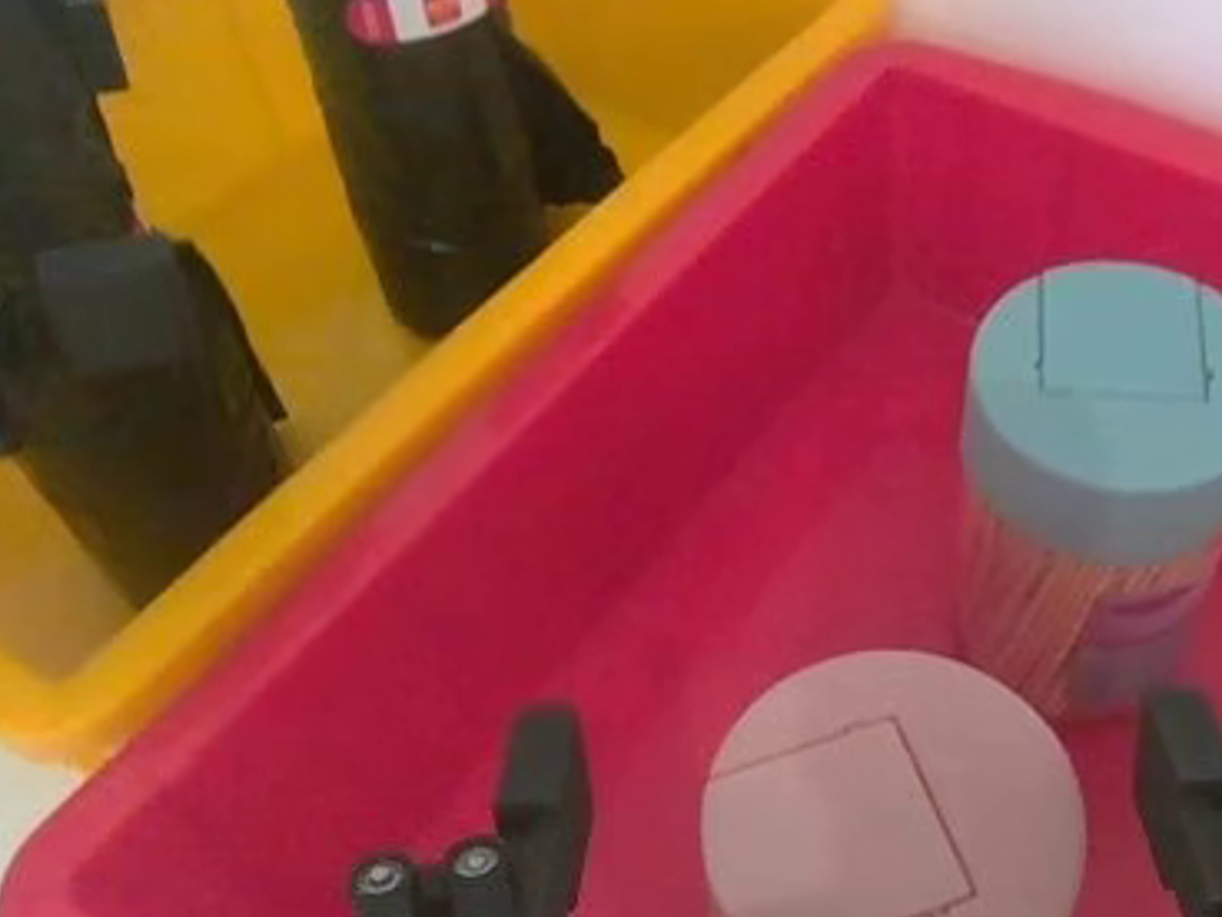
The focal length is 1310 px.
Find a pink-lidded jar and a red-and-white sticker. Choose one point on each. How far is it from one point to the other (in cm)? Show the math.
Pink-lidded jar: at (888, 842), depth ≈ 16.2 cm
Red-and-white sticker: at (390, 8), depth ≈ 25.6 cm
Difference across the image ≈ 16.7 cm
Depth difference = 25.6 − 16.2 = 9.4 cm
Distance = √(difference across the image² + depth difference²) = √(16.7² + 9.4²) = 19.2 cm
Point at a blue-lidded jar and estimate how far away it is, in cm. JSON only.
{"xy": [1110, 460], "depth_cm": 19.7}
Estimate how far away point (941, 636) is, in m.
0.271
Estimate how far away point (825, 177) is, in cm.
27.7
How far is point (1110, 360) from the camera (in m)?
0.208
